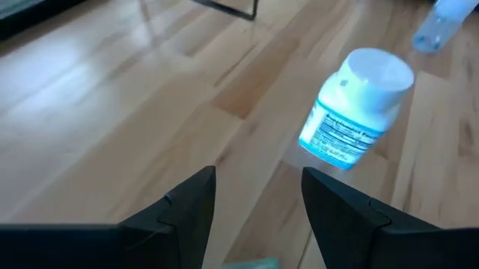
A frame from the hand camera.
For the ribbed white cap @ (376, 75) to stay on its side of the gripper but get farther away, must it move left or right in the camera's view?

right

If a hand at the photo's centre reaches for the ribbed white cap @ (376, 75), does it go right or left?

right

